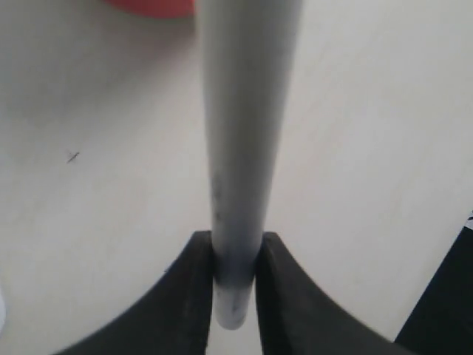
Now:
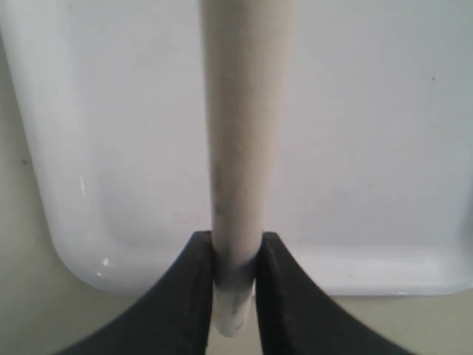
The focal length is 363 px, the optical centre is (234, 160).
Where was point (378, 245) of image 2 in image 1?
out of view
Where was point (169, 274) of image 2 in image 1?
on the gripper
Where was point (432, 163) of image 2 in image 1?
out of view
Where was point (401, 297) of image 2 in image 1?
out of view
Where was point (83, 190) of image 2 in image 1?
out of view
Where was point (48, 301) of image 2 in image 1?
out of view
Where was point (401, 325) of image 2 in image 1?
out of view
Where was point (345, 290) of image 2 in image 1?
out of view
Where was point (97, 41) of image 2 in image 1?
out of view
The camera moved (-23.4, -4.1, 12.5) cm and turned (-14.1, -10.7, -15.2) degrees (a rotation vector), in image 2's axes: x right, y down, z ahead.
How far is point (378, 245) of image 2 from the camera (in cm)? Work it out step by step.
In image 1: out of view, so can't triangulate
Depth by eye: about 16.6 cm
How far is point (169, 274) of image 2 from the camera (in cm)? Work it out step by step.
In image 1: it moves with the camera, so can't triangulate
Depth by eye: about 8.8 cm
